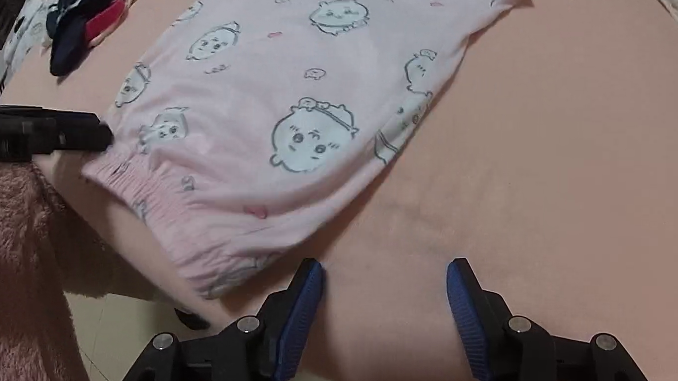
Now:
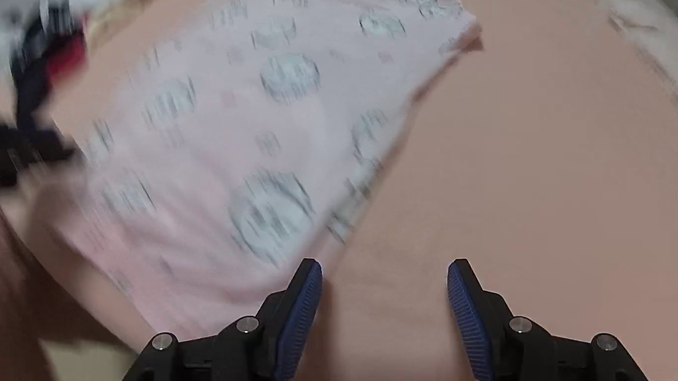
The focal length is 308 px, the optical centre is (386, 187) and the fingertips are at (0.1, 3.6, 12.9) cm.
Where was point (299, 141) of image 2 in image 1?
[349, 74]
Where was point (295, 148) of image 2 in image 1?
[344, 80]
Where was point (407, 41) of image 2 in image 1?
out of view
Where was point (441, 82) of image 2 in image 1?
[492, 31]
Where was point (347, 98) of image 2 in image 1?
[398, 38]
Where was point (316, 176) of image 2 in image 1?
[365, 105]
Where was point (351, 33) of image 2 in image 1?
out of view
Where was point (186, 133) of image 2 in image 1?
[229, 66]
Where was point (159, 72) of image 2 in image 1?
[202, 16]
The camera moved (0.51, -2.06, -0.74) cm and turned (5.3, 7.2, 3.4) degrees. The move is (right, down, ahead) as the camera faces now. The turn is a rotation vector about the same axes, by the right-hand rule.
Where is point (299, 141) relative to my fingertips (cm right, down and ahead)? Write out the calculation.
Match in image 1: (349, 74)
Lens distortion: too large to triangulate
Depth by eye ≈ 17.4 cm
Right of the camera ≈ -5.1 cm
Down from the camera ≈ -2.7 cm
Offset = (right, down, depth) - fingertips = (-5.1, -2.7, 17.4) - (0.1, 3.6, 12.9) = (-5.2, -6.3, 4.5) cm
Is that point where the fingertips would close? no
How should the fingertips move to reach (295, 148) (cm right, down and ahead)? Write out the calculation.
Match in image 1: (344, 80)
Lens distortion: too large to triangulate
Depth by eye ≈ 17.1 cm
Right of the camera ≈ -5.3 cm
Down from the camera ≈ -2.2 cm
Offset = (right, down, depth) - fingertips = (-5.3, -2.2, 17.1) - (0.1, 3.6, 12.9) = (-5.4, -5.8, 4.2) cm
Is that point where the fingertips would close? no
